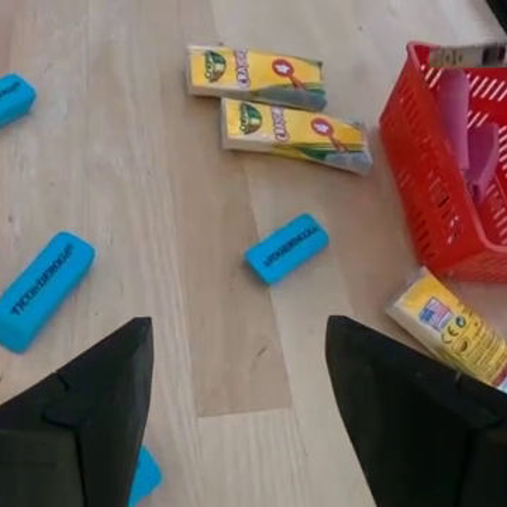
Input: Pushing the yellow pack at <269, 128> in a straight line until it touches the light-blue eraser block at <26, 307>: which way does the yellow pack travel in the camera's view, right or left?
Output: left
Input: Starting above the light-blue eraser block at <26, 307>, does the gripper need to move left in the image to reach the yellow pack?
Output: no
